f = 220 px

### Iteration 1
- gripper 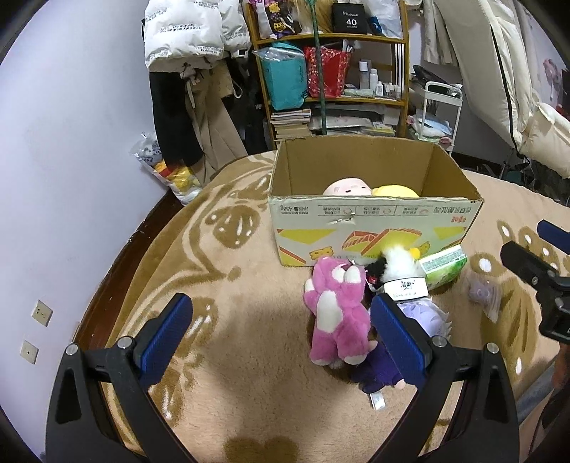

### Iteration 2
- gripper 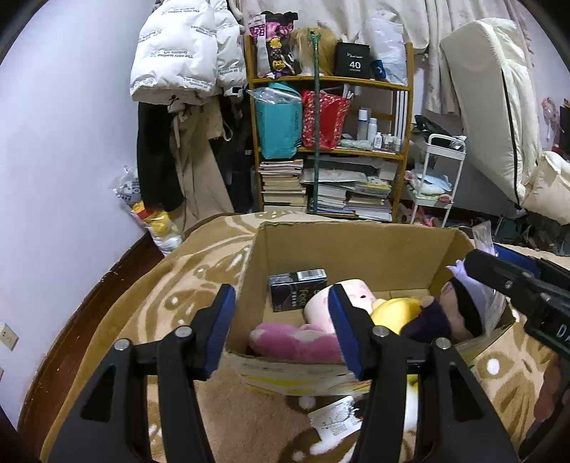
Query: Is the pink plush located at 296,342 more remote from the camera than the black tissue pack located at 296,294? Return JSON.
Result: {"value": false}
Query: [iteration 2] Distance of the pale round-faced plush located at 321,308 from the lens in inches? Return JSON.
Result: {"value_in": 8.2}
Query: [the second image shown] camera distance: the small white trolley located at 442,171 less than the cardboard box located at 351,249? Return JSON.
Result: {"value": false}
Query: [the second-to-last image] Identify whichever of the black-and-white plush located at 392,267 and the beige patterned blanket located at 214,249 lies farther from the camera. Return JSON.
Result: {"value": "beige patterned blanket"}
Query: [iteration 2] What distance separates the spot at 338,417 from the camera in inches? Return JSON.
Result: {"value_in": 5.8}
